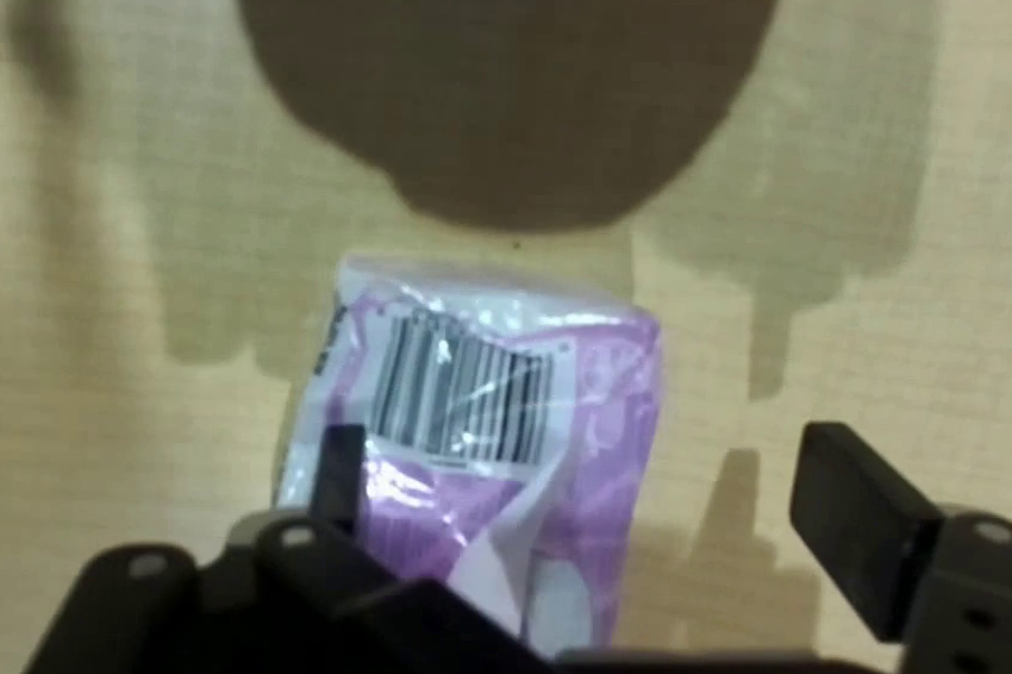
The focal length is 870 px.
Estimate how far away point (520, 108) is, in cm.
16.3
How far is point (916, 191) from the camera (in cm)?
18.0
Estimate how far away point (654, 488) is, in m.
0.19
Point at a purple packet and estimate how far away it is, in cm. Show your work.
Location: (487, 366)
Endpoints: (298, 412), (637, 489)
Span in the image = sqrt((637 - 298)^2 + (489 - 412)^2) = 348 px
Real span ≈ 6.2 cm
Depth = focal length * real span / span in the image = 870 * 6.2 / 348 = 15.5 cm
